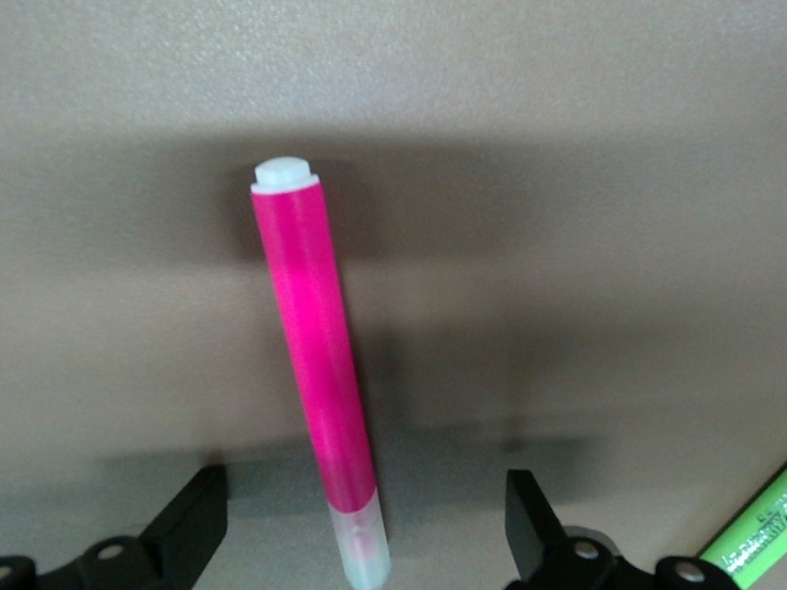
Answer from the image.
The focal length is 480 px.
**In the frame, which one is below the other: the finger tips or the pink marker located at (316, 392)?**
the finger tips

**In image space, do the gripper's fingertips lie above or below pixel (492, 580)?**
above

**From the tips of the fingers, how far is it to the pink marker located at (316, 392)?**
~0.058 metres

